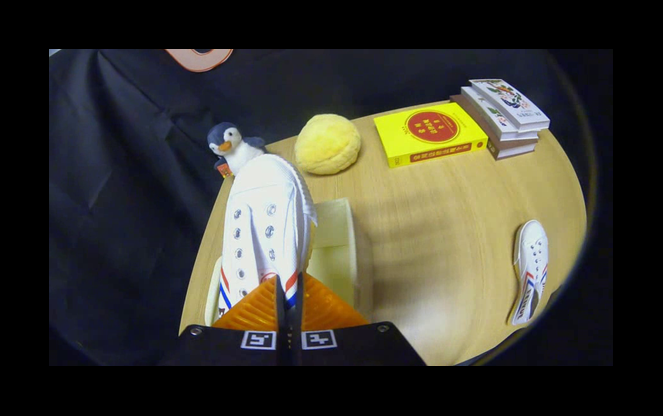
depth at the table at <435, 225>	37.3 centimeters.
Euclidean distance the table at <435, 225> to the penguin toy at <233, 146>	54.7 centimeters.
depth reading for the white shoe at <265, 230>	14.5 centimeters.
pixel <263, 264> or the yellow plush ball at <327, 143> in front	Pixel <263, 264>.
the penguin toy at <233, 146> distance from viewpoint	51.0 centimeters.
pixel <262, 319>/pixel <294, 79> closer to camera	Pixel <262, 319>.
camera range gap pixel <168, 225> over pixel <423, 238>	38.5 centimeters.
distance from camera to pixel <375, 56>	48.2 centimeters.
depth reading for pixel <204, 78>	55.0 centimeters.
